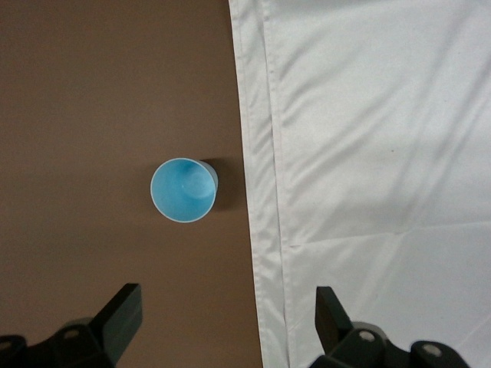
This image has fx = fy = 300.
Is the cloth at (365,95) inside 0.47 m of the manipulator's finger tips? yes
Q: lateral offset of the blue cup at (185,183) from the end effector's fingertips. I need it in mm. 79 mm to the left, roughly.
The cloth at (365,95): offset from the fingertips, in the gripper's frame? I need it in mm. Shift 165 mm to the right, 163 mm up and 242 mm forward.
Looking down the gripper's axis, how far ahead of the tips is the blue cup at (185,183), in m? Approximately 0.265 m.
